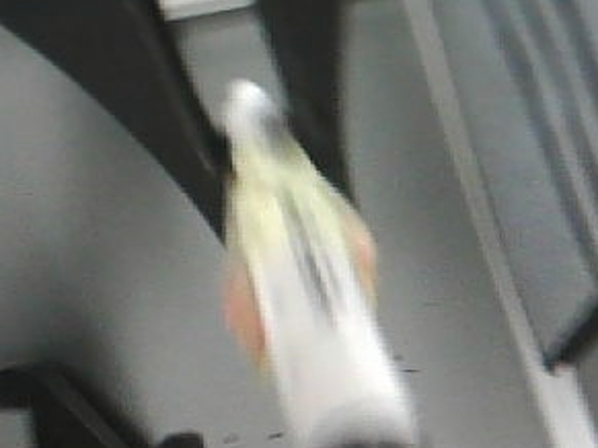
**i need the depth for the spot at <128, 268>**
116.4 cm.

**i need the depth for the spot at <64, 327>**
113.8 cm.

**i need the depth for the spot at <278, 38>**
17.1 cm.

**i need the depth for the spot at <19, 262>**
116.8 cm.

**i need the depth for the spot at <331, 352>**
12.7 cm.

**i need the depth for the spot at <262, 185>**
16.6 cm.

